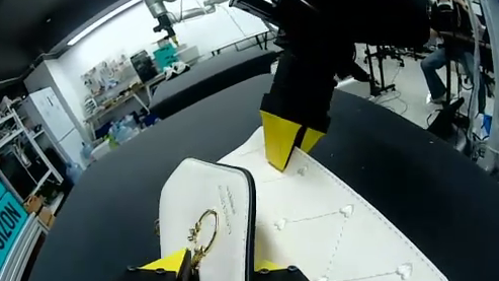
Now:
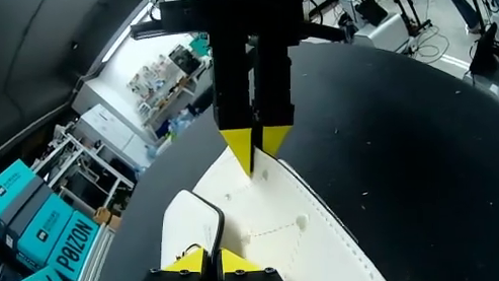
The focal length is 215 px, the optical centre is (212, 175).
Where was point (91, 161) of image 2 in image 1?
[27, 145]
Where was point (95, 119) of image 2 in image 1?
[42, 101]
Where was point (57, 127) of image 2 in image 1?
[4, 98]
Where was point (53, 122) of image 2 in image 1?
[2, 92]
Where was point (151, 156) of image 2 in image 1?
[85, 155]
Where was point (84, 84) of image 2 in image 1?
[42, 62]
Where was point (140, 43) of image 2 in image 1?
[108, 37]
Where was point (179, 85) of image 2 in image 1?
[130, 90]
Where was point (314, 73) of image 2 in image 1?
hidden
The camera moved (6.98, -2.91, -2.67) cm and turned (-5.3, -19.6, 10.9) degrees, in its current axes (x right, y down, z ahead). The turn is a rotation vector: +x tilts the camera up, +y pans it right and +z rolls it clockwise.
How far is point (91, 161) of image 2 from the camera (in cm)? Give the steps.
Same point in image 1: (27, 145)
Lens distortion: too large to triangulate
Estimated depth ≈ 349.3 cm
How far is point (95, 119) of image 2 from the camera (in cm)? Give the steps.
Same point in image 1: (42, 101)
Lens distortion: too large to triangulate
Estimated depth ≈ 379.9 cm
